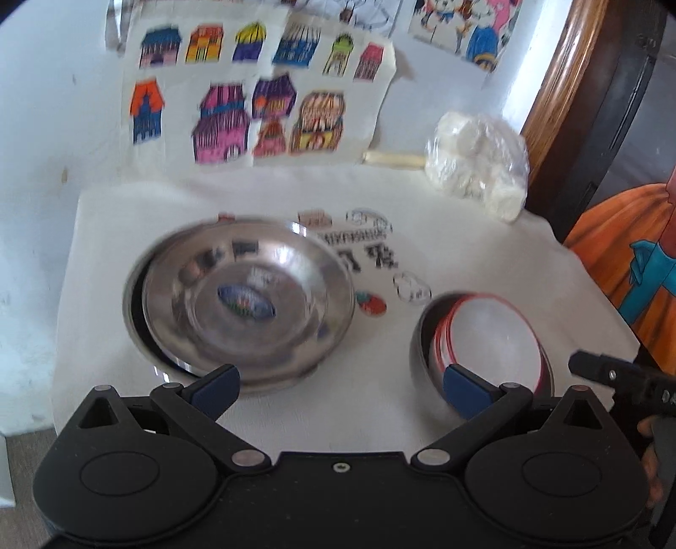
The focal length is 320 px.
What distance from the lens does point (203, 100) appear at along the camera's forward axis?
0.305 metres

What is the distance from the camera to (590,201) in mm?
619

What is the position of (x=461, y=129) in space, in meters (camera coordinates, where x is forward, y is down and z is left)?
(0.427, -0.256, -0.189)

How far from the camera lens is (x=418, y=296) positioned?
308 mm

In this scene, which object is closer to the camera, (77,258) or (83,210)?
(77,258)

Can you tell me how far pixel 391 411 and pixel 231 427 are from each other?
0.111 metres

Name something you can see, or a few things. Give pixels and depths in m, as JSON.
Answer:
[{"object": "white cloth", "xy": [422, 203], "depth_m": 0.454}, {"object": "steel plate", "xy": [249, 296], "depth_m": 0.241}, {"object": "steel bowl", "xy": [422, 351], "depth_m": 0.198}]

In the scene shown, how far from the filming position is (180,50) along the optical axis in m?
0.241

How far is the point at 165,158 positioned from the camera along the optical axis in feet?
1.095

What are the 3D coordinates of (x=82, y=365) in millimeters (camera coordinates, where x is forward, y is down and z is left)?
(170, 54, 191)

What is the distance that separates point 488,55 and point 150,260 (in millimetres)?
649

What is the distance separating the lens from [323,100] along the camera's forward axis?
1.276ft

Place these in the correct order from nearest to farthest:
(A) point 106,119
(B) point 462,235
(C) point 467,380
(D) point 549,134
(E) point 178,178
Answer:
1. (C) point 467,380
2. (A) point 106,119
3. (E) point 178,178
4. (B) point 462,235
5. (D) point 549,134

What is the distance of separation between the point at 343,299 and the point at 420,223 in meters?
0.227

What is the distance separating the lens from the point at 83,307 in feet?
0.657

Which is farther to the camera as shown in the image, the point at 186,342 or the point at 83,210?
the point at 83,210

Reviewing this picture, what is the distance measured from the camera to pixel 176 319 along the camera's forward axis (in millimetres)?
197

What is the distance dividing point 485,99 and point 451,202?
284 millimetres
